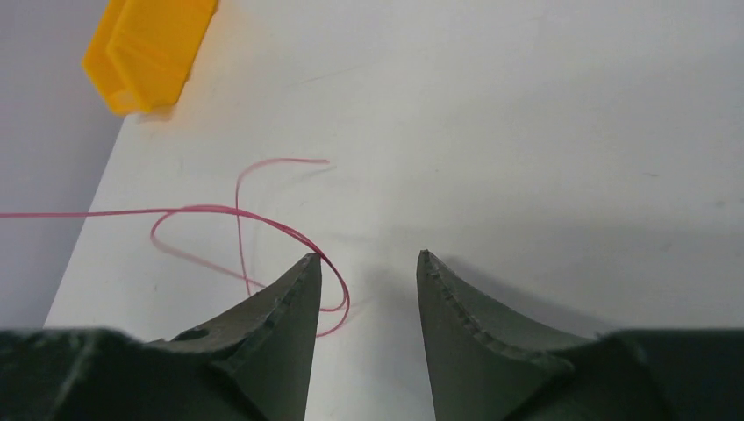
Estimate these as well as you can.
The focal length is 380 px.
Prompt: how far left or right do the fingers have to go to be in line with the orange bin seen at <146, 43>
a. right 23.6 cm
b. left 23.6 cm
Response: b

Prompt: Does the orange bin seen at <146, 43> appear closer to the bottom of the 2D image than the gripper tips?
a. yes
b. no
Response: b

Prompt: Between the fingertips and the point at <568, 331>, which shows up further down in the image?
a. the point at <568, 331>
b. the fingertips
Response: a

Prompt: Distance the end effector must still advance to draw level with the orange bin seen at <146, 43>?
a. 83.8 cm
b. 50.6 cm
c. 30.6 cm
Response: c

